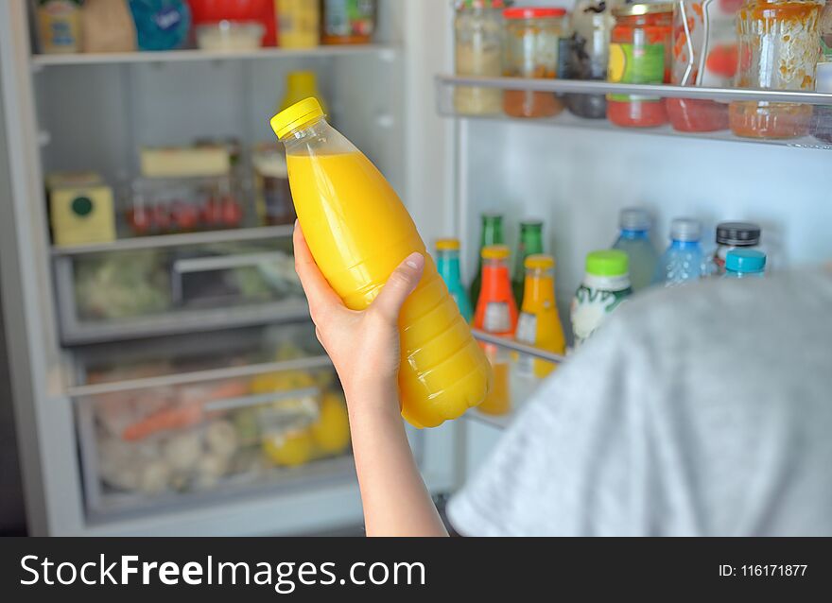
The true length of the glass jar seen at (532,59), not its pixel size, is 0.1 metres.
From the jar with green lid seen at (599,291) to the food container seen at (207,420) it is 0.7 metres.
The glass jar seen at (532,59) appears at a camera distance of 1.5 metres.
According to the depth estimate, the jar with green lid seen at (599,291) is 1.5 metres from the camera.
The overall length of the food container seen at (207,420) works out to 0.4 metres.
